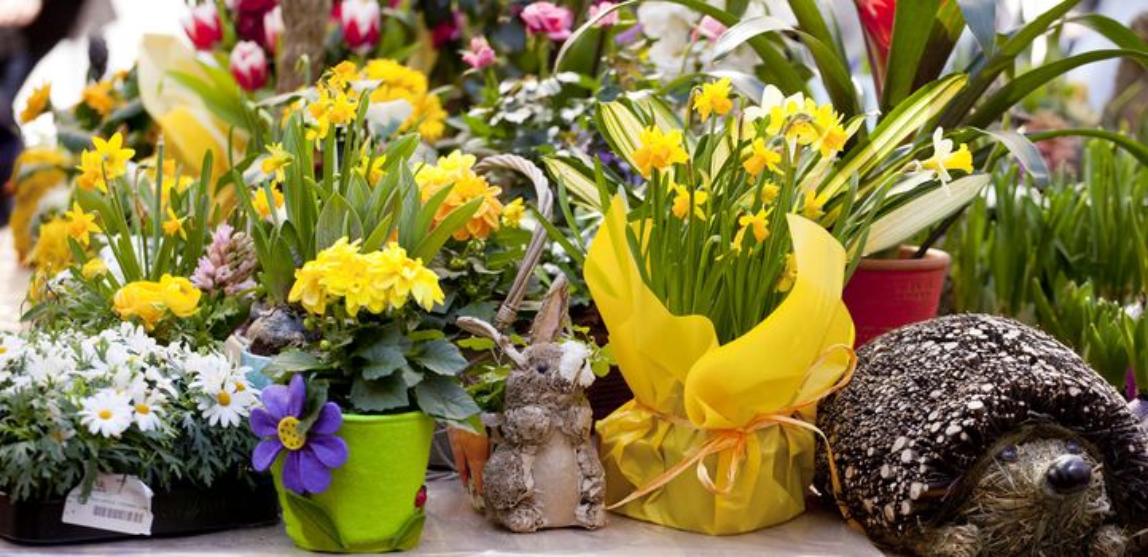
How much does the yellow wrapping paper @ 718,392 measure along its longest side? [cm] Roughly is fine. 23
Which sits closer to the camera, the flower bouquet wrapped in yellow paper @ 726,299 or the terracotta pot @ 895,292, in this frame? flower bouquet wrapped in yellow paper
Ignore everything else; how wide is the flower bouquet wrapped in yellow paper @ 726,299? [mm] 186
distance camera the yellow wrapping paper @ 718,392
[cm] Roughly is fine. 140
